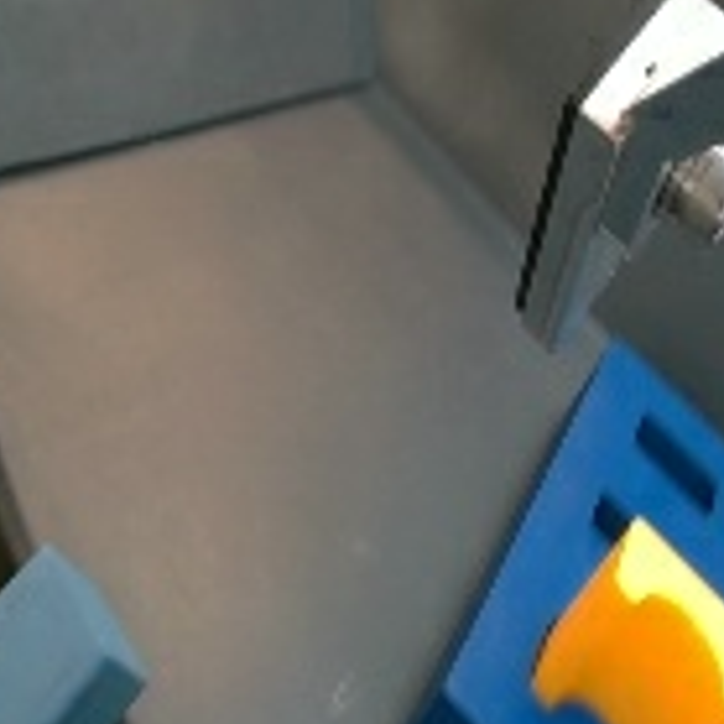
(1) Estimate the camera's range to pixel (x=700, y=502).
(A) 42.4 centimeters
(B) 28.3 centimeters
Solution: (A)
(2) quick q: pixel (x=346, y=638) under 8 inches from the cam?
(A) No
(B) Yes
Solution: (A)
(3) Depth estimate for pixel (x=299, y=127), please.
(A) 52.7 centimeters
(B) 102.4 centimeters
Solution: (A)
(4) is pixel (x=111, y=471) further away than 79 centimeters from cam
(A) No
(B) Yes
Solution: (A)
